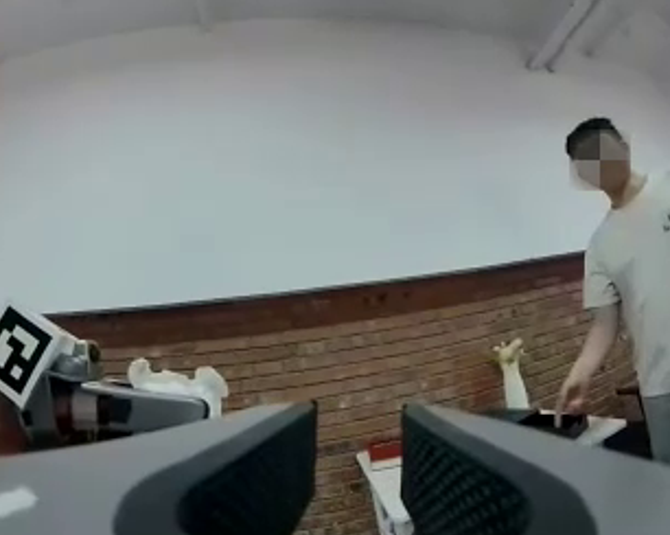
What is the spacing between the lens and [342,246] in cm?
135.9

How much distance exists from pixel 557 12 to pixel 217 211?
2653mm

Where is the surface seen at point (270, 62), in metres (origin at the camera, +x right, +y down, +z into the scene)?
(-0.363, -1.093, 1.586)

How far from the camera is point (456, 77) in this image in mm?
1705

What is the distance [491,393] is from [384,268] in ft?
2.535

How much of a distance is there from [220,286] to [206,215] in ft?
1.003

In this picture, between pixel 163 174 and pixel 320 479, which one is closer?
pixel 320 479

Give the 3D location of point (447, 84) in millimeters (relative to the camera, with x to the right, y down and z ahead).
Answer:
(643, -1057, 1681)

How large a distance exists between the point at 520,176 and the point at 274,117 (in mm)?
1300

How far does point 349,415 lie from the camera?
1316mm

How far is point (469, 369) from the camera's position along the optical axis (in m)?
1.405

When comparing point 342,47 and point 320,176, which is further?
point 342,47

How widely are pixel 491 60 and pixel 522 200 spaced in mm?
1069

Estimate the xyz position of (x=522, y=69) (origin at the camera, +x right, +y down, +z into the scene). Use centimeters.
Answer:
(126.3, -134.7, 182.2)

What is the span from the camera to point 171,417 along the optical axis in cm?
23.3

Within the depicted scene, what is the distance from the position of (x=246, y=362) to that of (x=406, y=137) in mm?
1280

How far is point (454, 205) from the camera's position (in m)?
1.467

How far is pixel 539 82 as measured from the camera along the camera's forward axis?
180.5 centimetres

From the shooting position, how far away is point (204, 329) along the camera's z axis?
1359 mm

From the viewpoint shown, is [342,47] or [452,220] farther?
[342,47]

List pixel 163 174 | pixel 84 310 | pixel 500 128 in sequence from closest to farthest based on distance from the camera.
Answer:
pixel 84 310
pixel 163 174
pixel 500 128

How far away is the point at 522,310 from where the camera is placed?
59.14 inches

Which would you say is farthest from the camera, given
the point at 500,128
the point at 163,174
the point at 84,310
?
the point at 500,128
